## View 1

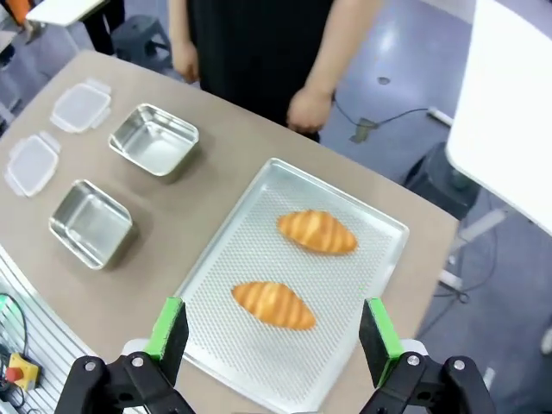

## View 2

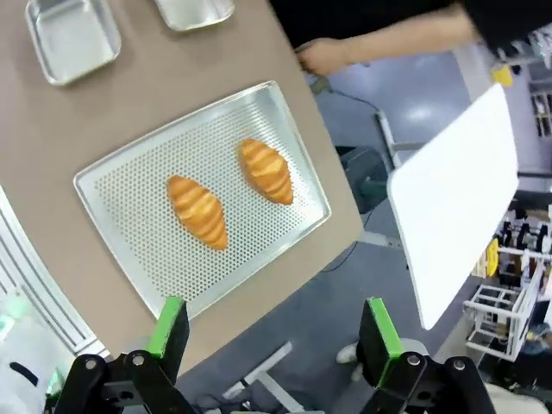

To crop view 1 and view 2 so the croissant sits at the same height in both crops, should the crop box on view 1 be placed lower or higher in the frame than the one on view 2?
Lower.
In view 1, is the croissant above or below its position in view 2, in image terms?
Below.
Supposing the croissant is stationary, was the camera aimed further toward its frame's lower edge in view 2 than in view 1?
Yes.
